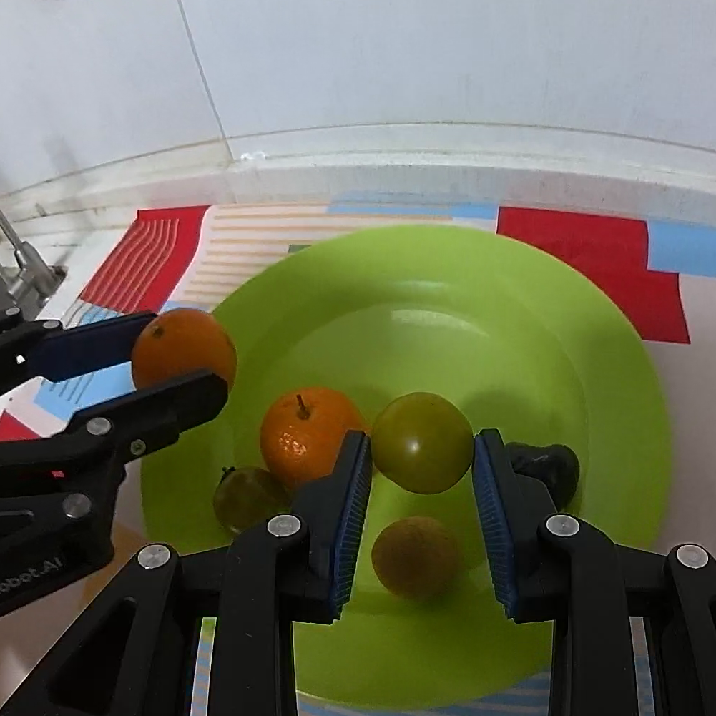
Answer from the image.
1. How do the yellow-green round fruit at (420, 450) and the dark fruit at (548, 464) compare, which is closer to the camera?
The yellow-green round fruit.
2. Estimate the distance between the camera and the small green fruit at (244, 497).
13.6 cm.
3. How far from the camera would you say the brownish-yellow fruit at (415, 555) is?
12.0 cm.
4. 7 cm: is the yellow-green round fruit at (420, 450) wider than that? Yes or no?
No.
